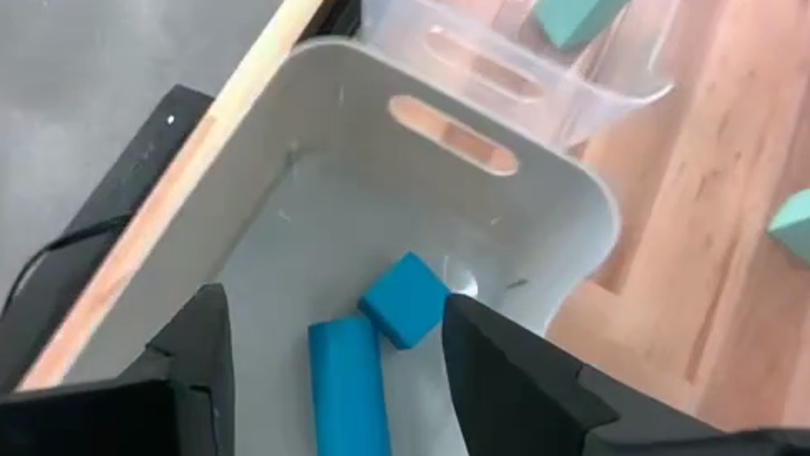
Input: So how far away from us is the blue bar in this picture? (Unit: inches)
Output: 8.4 inches
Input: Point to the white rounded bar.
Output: not in this picture
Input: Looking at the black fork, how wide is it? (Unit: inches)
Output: no black fork in view
